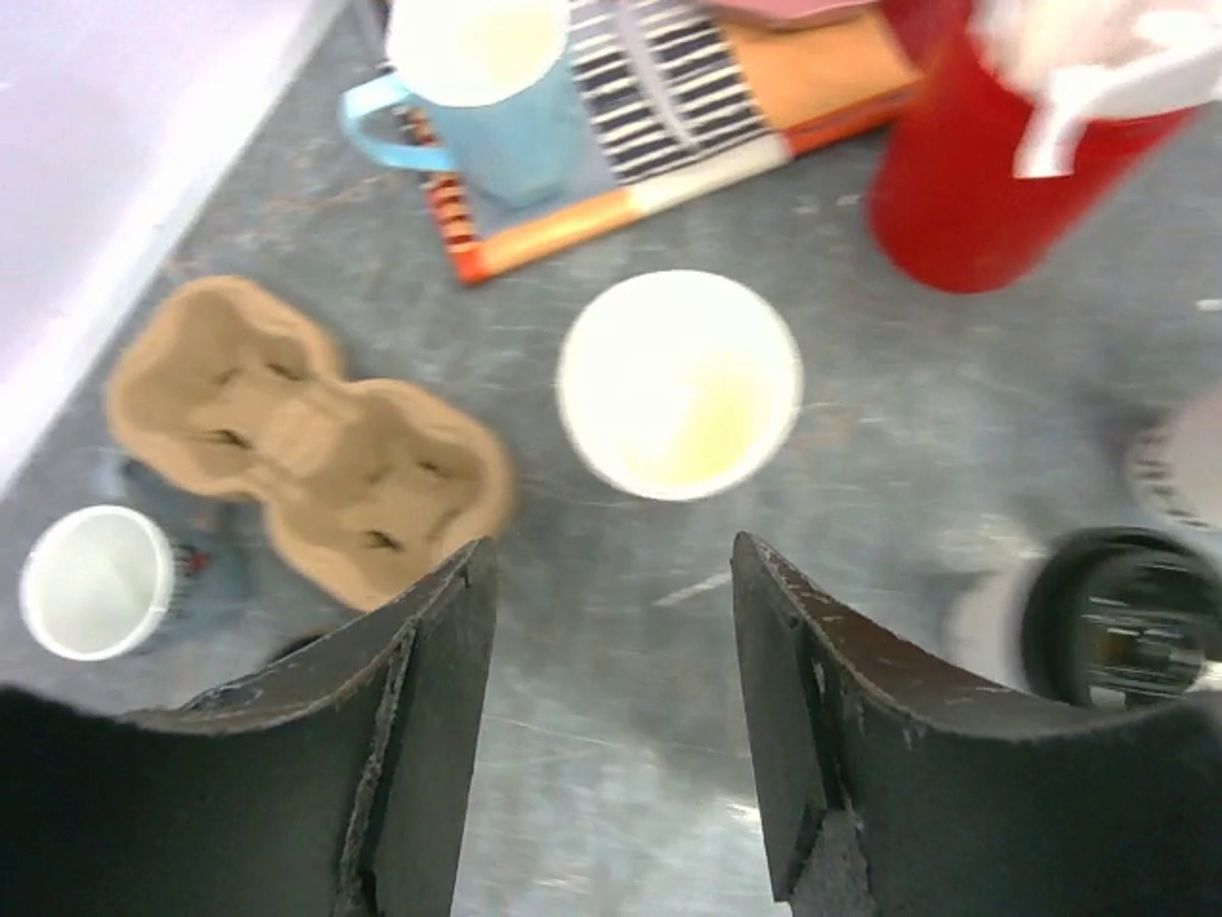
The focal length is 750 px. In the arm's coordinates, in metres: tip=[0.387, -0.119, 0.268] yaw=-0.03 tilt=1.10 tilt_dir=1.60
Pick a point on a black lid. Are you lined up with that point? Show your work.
Black lid: pixel (1121, 616)
Where the gripper would land if lowered straight down: (677, 597)
Offset right in the picture ≈ 0.163 m
Offset up in the picture ≈ -0.011 m
Picture right, in the arm's axes = (cos(yaw), sin(yaw)) = (cos(-0.03), sin(-0.03)) = (1.000, -0.030)
Picture up, in the arm's axes = (-sin(yaw), cos(yaw)) = (0.030, 1.000)
Move = offset right · picture right + offset up · picture up = 0.163 · (1.000, -0.030) + (-0.011) · (0.030, 1.000) = (0.163, -0.016) m
Target = tip + move = (0.387, -0.119) + (0.163, -0.016) = (0.550, -0.135) m
Distance to move = √(0.163² + (-0.016)²) = 0.164 m
Lined up (within 0.02 m)? 0.164 ≥ 0.02, so no
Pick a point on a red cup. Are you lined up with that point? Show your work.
Red cup: pixel (965, 224)
Where the gripper would land if lowered straight down: (677, 597)
Offset right in the picture ≈ 0.143 m
Offset up in the picture ≈ 0.172 m
Picture right, in the arm's axes = (cos(yaw), sin(yaw)) = (cos(-0.03), sin(-0.03)) = (1.000, -0.030)
Picture up, in the arm's axes = (-sin(yaw), cos(yaw)) = (0.030, 1.000)
Move = offset right · picture right + offset up · picture up = 0.143 · (1.000, -0.030) + 0.172 · (0.030, 1.000) = (0.148, 0.168) m
Target = tip + move = (0.387, -0.119) + (0.148, 0.168) = (0.535, 0.049) m
Distance to move = √(0.148² + 0.168²) = 0.224 m
Lined up (within 0.02 m)? 0.224 ≥ 0.02, so no
